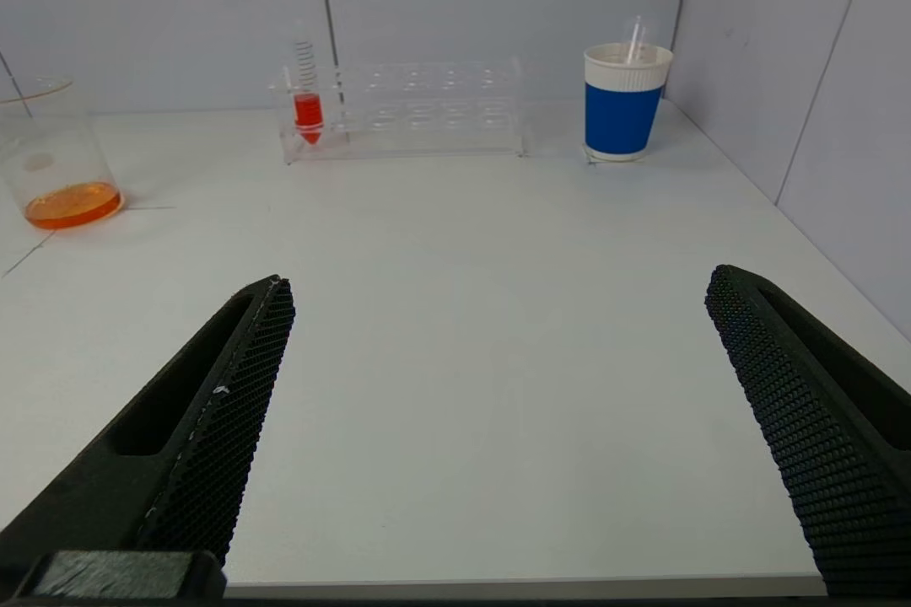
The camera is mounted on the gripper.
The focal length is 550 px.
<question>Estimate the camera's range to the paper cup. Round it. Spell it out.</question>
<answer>forty-seven centimetres</answer>
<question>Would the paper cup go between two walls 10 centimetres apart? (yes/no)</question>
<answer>yes</answer>
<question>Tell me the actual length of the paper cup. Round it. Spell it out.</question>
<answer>eleven centimetres</answer>
